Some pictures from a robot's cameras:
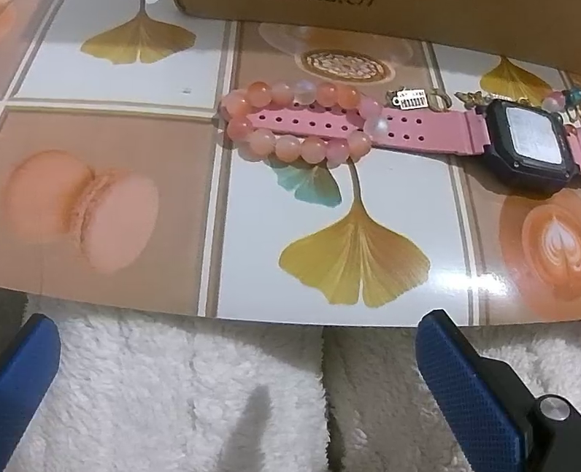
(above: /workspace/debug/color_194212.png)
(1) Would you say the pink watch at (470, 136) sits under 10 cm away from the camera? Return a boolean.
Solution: false
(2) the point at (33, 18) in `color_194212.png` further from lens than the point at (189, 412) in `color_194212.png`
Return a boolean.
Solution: true
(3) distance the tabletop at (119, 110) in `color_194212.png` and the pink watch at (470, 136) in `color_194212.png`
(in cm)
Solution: The tabletop at (119, 110) in `color_194212.png` and the pink watch at (470, 136) in `color_194212.png` sit about 14.8 cm from each other.
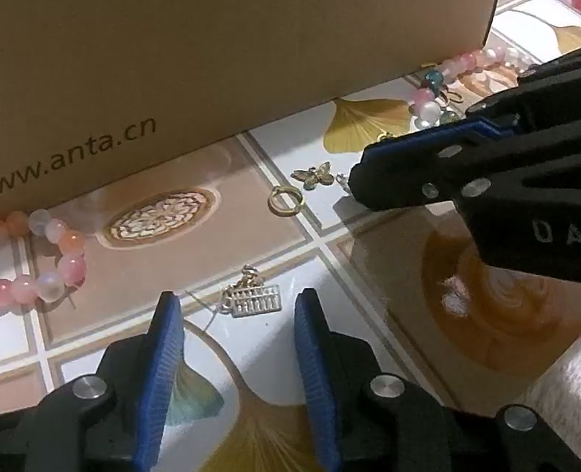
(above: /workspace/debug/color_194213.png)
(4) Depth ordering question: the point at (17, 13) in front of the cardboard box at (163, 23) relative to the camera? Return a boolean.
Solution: true
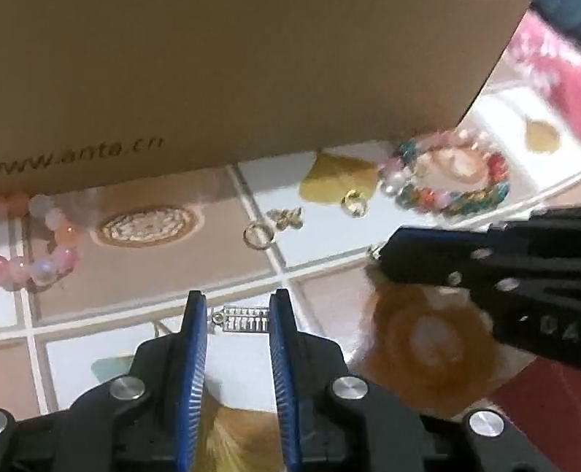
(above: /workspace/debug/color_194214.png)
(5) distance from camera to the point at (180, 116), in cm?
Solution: The z-distance from the camera to the point at (180, 116) is 16.7 cm.
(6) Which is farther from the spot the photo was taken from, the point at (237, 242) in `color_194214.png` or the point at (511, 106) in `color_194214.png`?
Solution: Of the point at (237, 242) in `color_194214.png` and the point at (511, 106) in `color_194214.png`, the more distant from the viewpoint is the point at (511, 106) in `color_194214.png`.
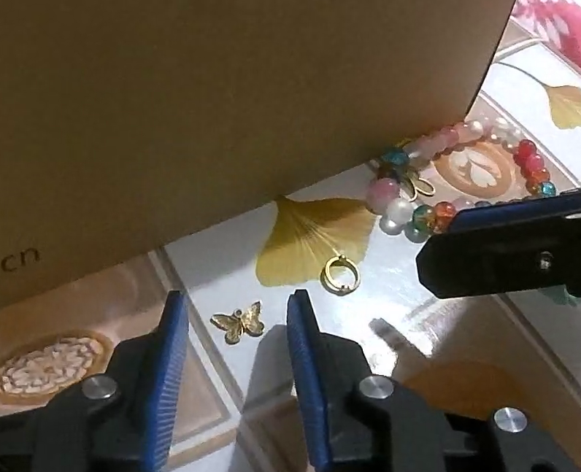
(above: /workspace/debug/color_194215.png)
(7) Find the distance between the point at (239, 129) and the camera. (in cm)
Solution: The point at (239, 129) appears at a camera distance of 12.3 cm.
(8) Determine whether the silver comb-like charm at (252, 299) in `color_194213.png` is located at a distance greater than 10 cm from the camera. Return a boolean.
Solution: true
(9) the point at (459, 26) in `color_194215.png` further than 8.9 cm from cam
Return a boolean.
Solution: true
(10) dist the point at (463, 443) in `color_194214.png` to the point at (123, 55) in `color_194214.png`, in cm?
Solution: The segment joining the point at (463, 443) in `color_194214.png` and the point at (123, 55) in `color_194214.png` has a length of 14.3 cm.
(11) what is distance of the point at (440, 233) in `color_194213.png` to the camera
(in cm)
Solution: The depth at the point at (440, 233) in `color_194213.png` is 15.5 cm.
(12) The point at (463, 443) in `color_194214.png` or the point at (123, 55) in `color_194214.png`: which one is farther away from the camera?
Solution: Ranking the point at (463, 443) in `color_194214.png` and the point at (123, 55) in `color_194214.png` by depth, the farther comes out as the point at (123, 55) in `color_194214.png`.
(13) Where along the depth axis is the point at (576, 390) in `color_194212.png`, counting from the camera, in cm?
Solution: The estimated depth of the point at (576, 390) in `color_194212.png` from the camera is 18.2 cm.
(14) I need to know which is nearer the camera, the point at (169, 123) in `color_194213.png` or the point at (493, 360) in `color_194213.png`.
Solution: Looking at the point at (169, 123) in `color_194213.png` and the point at (493, 360) in `color_194213.png`, what sits nearer the lens is the point at (493, 360) in `color_194213.png`.
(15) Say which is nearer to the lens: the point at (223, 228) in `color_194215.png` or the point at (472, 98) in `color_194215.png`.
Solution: From the camera's viewpoint, the closer of the point at (223, 228) in `color_194215.png` and the point at (472, 98) in `color_194215.png` is the point at (223, 228) in `color_194215.png`.
